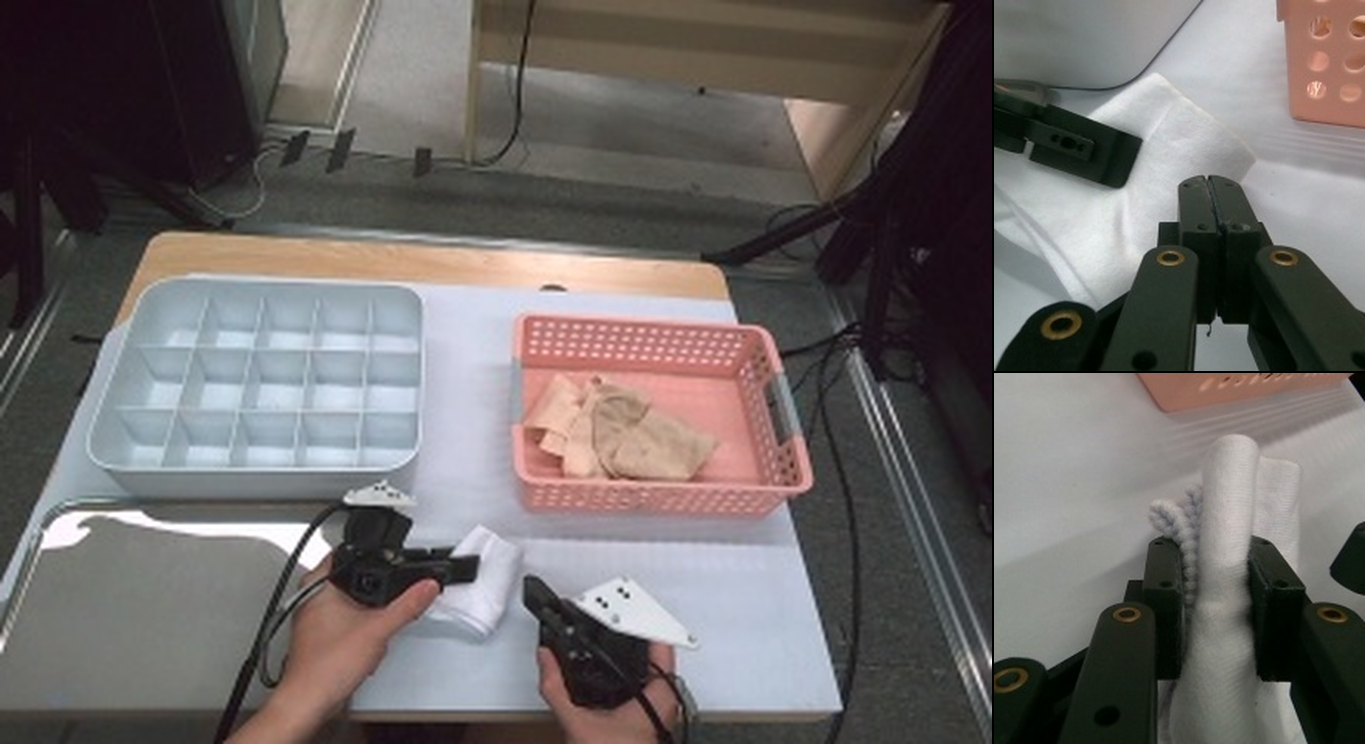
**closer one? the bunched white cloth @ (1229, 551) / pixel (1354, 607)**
bunched white cloth @ (1229, 551)

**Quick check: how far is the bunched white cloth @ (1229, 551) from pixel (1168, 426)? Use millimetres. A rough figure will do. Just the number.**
94

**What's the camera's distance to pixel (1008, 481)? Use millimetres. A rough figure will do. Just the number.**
108

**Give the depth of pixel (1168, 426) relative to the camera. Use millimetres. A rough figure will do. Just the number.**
162

